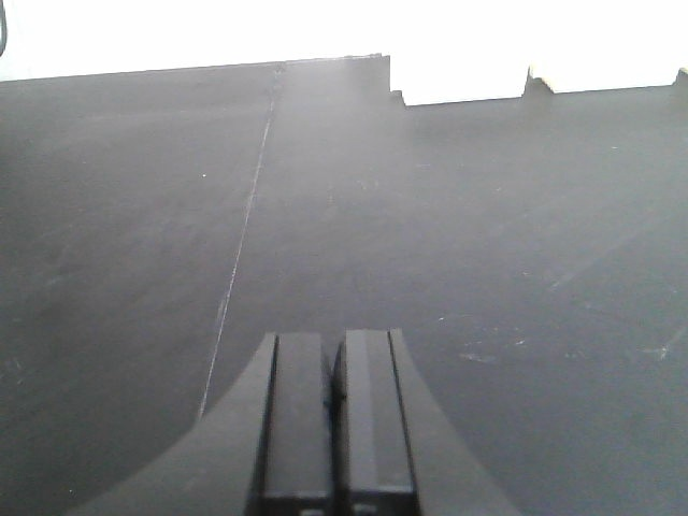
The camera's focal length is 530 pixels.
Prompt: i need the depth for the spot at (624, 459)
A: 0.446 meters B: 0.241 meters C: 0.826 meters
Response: B

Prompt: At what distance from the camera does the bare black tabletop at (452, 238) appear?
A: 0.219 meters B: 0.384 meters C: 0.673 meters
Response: B

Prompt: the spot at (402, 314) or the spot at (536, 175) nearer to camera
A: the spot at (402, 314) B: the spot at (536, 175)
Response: A

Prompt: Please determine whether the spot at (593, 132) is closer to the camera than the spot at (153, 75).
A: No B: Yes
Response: B

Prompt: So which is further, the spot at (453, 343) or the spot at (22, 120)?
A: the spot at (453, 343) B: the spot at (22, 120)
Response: B

